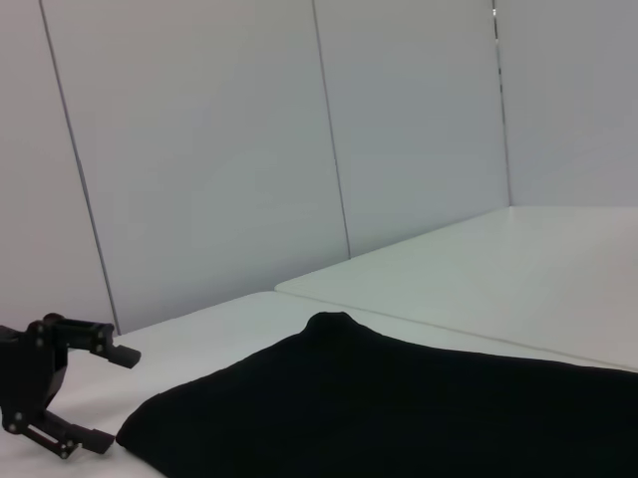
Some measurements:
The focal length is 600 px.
> Depth check: which is nearer the camera, the spot at pixel (489, 406) or the spot at pixel (499, 257)?
The spot at pixel (489, 406) sits closer.
> camera distance: the spot at pixel (142, 123) less than the point at pixel (400, 417)?
no
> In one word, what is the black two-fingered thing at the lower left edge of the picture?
gripper
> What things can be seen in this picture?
A black gripper, a large piece of black cloth, a white surface and pale wall panels.
> depth of the spot at pixel (401, 183)
The spot at pixel (401, 183) sits about 42.9 inches away.
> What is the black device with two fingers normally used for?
gripping and picking up objects
> Please report the distance between the lens and the spot at pixel (388, 405).
The camera is 18.6 inches from the spot at pixel (388, 405).
